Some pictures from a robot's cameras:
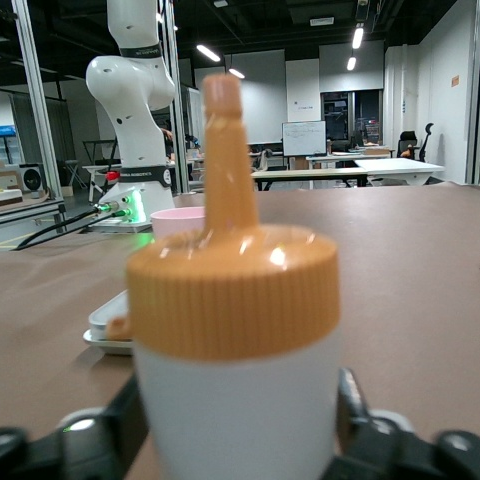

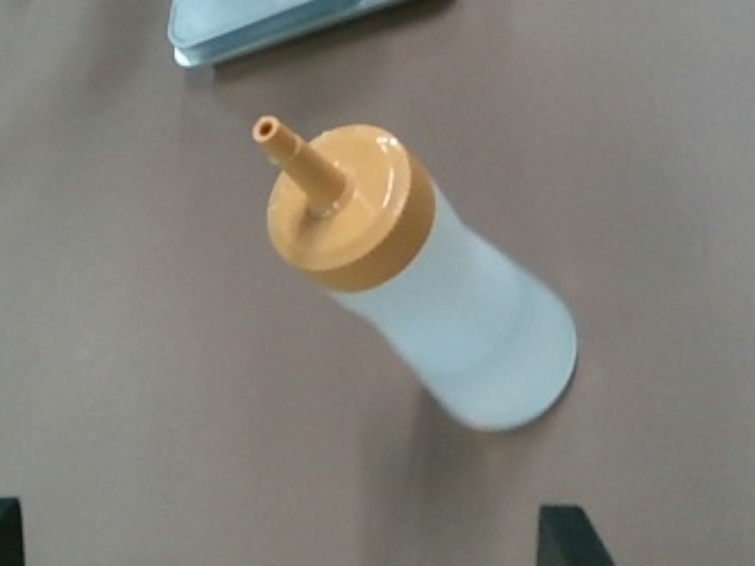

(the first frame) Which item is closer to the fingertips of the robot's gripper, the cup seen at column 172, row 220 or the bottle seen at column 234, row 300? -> The bottle.
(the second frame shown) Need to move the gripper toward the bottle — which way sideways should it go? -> Right.
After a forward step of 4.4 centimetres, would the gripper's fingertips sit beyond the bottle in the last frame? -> No.
